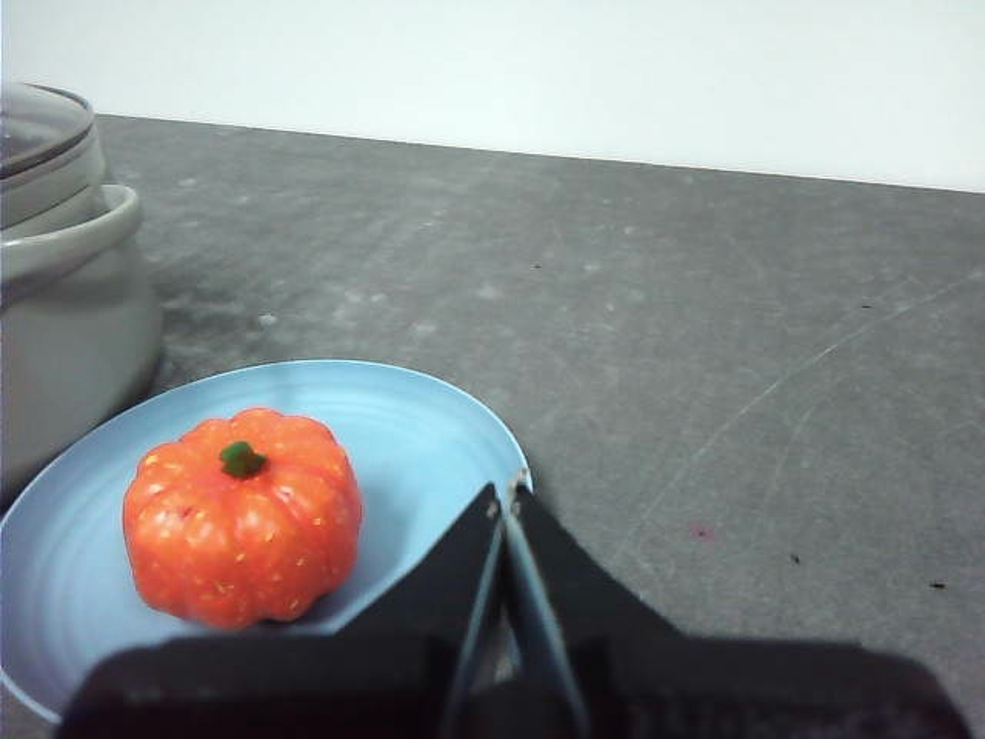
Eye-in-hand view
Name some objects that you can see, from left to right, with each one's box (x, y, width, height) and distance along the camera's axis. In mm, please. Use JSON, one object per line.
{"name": "blue plate", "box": [0, 360, 528, 362], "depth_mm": 329}
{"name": "gray pot", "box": [0, 85, 162, 422], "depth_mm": 284}
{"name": "orange pumpkin", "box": [123, 408, 239, 220], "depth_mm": 224}

